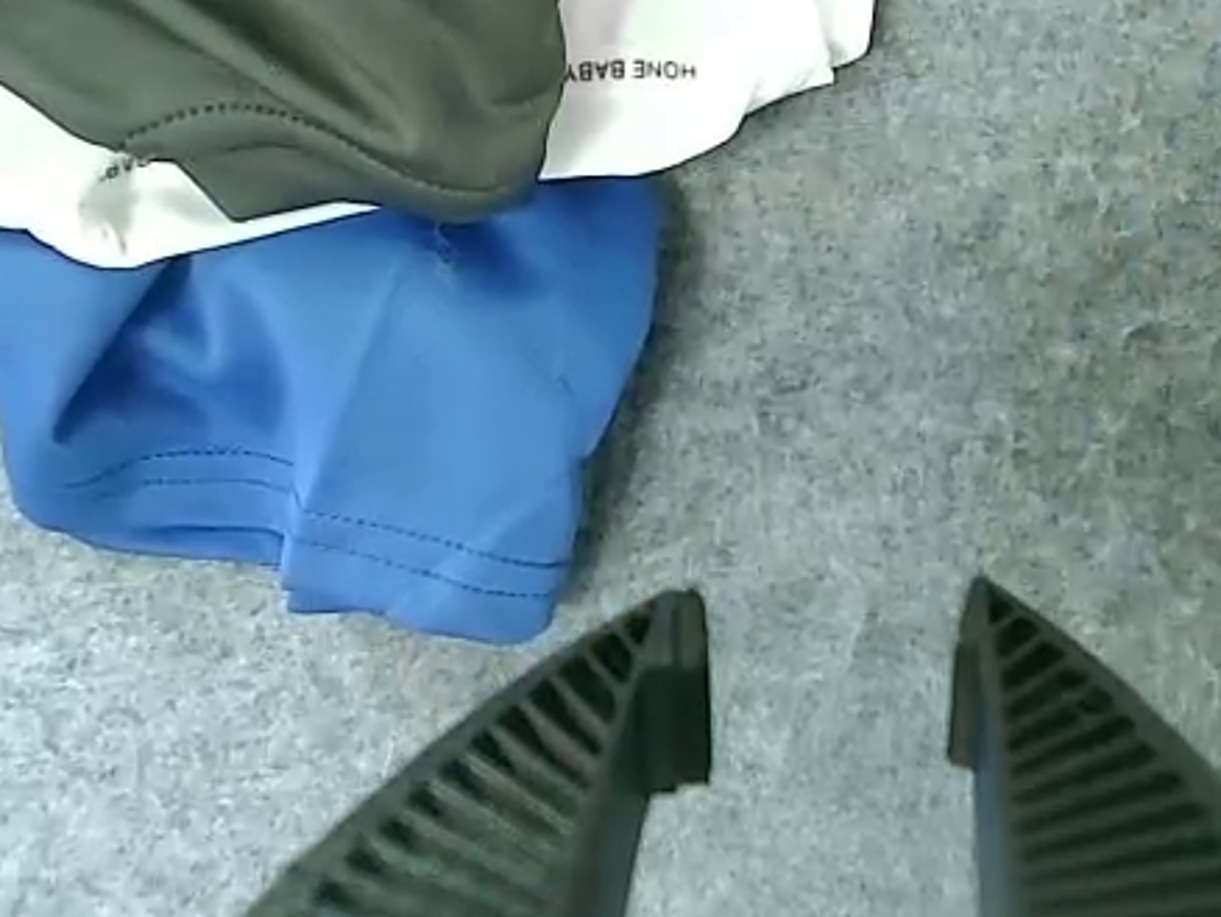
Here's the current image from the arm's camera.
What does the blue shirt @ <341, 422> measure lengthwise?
0.122 metres
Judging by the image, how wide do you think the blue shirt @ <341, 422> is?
0.072 metres
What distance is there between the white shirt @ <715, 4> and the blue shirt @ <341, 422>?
0.108 metres
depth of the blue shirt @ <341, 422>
0.233 metres
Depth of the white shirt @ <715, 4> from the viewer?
0.248 metres
